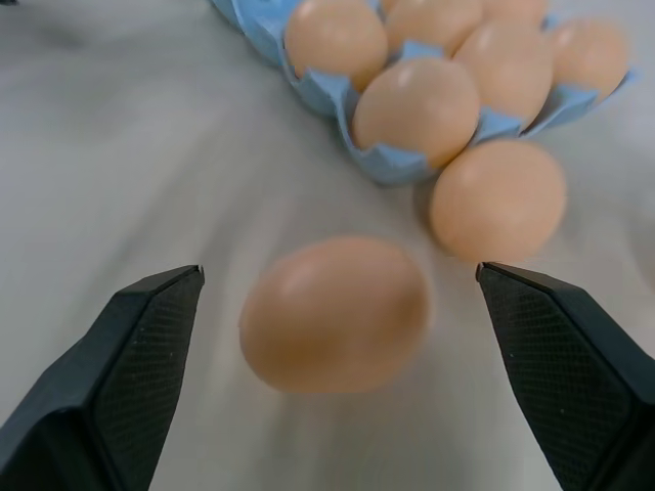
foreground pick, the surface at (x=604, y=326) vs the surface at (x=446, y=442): The surface at (x=604, y=326).
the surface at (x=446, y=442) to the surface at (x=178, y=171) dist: 13.6 centimeters.
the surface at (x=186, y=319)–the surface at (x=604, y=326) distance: 8.3 centimeters.
